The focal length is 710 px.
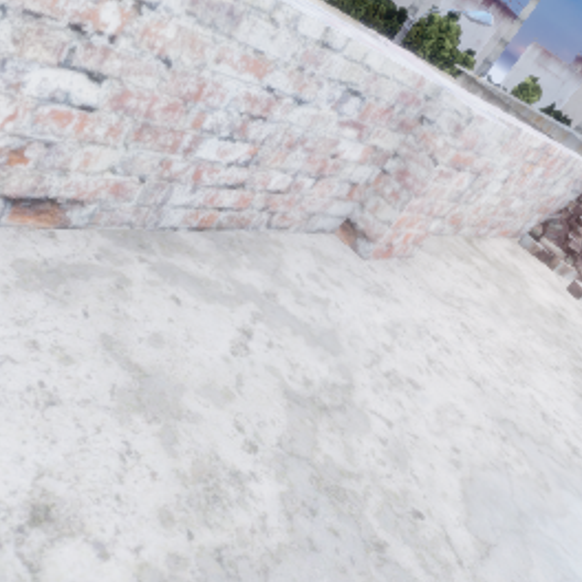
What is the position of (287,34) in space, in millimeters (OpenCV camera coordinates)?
(-13, -743, 2097)

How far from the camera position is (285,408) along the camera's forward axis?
191 cm

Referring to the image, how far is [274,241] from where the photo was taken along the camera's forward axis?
2.85 meters

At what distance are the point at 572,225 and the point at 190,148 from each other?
17.5ft

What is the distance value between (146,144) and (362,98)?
997mm

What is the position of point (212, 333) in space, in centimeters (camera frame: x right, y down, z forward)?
(-23, 13, 200)

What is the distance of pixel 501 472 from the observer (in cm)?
237

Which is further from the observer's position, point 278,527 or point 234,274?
point 234,274

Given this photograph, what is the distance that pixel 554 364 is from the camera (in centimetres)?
378

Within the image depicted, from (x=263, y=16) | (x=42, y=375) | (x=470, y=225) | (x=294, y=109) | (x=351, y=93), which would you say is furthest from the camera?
(x=470, y=225)

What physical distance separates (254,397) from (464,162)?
6.27 feet

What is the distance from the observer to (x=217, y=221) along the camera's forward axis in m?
2.55

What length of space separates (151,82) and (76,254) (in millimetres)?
498

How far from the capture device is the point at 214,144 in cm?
222

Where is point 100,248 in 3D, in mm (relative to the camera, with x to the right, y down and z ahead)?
(-550, -120, 2020)

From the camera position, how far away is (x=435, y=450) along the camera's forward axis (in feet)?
7.28

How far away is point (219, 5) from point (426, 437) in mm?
1411

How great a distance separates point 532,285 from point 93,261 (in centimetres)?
384

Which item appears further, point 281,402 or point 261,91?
point 261,91

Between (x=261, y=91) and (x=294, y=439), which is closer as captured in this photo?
(x=294, y=439)

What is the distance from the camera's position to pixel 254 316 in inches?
88.0

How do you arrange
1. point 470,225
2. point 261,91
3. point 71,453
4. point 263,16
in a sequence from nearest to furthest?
1. point 71,453
2. point 263,16
3. point 261,91
4. point 470,225

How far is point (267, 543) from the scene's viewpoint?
1.45m
